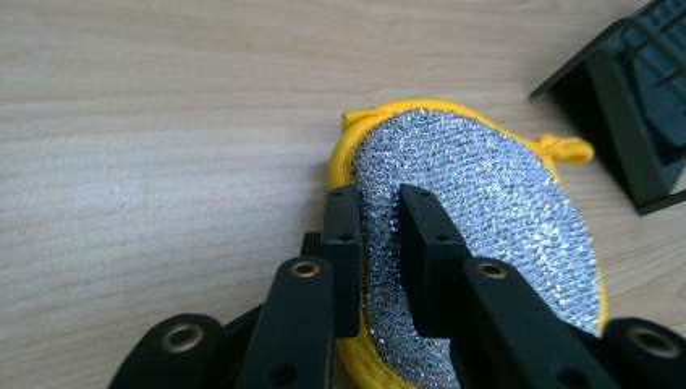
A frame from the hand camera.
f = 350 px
Input: Please tell me the depth of the point at 416,182 as seen from the camera.
A: 20.3 cm
B: 9.9 cm
Output: B
Input: If I'm looking through this camera, how far away is the point at 447,265?
A: 14.1 cm
B: 7.6 cm
Output: B
Input: depth from camera for the point at 93,268
A: 10.6 cm
B: 21.1 cm
Output: A
Input: Depth-wise, which is further back, the point at 576,49 or the point at 516,177?
A: the point at 516,177
B: the point at 576,49
Output: B
Input: Less than 4 cm between the lens and the point at 567,256?
A: No
B: Yes
Output: A
Input: I want to know how far the point at 473,146 is from the camera.
A: 11.0 cm
B: 5.4 cm
C: 7.7 cm
Output: A
